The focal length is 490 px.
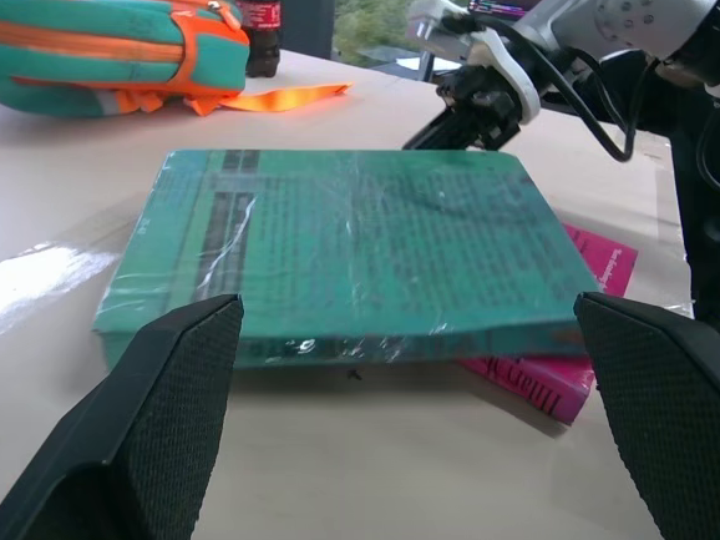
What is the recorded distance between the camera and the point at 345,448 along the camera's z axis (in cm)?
20.4

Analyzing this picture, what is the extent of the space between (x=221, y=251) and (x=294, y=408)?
86mm

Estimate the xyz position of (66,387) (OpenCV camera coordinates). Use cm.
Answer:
(-13.0, 5.2, 21.6)

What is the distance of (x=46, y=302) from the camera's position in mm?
259

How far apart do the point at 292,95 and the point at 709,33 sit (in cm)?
40.4

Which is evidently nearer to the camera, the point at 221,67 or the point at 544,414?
the point at 544,414

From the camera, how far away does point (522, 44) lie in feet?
1.045

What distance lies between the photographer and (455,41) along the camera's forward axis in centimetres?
31.9

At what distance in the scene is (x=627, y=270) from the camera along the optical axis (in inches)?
11.04

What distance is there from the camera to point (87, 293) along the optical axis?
270 millimetres

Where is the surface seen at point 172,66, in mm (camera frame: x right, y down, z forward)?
(-172, -187, 449)

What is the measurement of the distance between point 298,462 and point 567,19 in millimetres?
314

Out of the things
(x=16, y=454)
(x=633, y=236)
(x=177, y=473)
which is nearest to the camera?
(x=177, y=473)

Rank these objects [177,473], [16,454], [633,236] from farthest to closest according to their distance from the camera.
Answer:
[633,236] → [16,454] → [177,473]

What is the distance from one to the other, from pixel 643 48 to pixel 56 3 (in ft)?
1.407

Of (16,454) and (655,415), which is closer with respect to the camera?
(655,415)

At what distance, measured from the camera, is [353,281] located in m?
0.235

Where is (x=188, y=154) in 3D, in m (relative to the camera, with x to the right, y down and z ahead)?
(-0.112, -0.076, 0.320)

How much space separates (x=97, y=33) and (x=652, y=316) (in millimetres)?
457

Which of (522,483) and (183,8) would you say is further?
(183,8)

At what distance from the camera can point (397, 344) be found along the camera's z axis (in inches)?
8.31

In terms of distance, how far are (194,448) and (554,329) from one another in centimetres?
18.4

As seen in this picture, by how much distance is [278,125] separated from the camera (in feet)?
1.722
